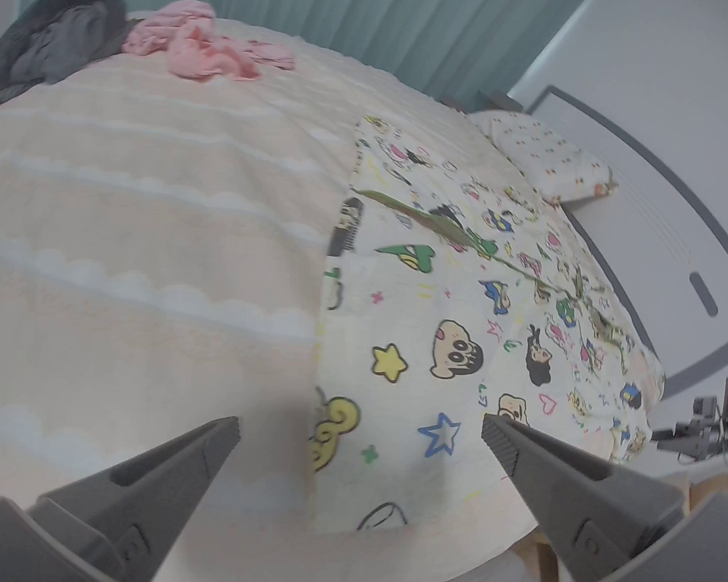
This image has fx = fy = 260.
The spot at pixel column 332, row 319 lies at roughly 139 mm from the camera.
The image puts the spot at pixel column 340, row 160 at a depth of 242 mm.
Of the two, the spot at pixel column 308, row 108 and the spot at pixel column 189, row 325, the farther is the spot at pixel column 308, row 108.
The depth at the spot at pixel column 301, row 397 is 110 mm.
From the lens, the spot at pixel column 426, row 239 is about 221 mm away.
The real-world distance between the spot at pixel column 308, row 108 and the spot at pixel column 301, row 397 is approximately 344 mm.
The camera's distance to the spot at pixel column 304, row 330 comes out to 129 mm.
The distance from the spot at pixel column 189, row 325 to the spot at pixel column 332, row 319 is 72 mm.
